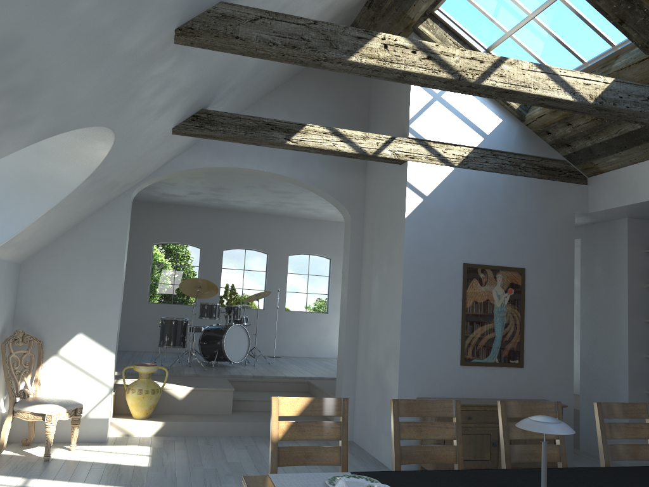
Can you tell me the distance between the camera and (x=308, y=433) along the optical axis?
3.28m

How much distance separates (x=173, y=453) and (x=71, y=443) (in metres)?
0.99

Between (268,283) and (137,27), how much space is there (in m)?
9.02

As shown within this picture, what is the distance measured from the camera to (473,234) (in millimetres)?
5905

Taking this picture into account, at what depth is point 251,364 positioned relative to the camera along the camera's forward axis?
961cm

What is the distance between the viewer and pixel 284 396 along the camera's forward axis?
7699mm

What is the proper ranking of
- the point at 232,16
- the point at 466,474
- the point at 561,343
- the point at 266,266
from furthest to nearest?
the point at 266,266 > the point at 561,343 > the point at 232,16 > the point at 466,474

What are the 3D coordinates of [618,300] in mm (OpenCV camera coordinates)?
(3394, 654, 6480)

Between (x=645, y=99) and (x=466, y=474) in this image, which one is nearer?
(x=466, y=474)

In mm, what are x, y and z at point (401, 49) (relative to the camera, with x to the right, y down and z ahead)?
(504, -1268, 3681)

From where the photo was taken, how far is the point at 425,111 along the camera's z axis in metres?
5.90

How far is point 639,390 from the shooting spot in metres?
6.28

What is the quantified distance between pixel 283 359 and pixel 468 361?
583cm

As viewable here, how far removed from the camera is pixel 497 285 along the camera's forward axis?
5918 mm

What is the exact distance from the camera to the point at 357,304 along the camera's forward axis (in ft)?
22.4

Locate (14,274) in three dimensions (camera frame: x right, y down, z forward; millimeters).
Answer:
(-3129, 311, 5680)

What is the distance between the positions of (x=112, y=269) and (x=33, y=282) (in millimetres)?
783

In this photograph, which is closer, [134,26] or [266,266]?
[134,26]

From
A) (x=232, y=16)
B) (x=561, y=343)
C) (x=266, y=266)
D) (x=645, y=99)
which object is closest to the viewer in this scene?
(x=232, y=16)

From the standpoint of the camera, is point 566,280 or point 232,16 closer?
point 232,16

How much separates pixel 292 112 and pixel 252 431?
3835 mm

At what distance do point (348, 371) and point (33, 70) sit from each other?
4.99m

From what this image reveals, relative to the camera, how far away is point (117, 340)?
618cm
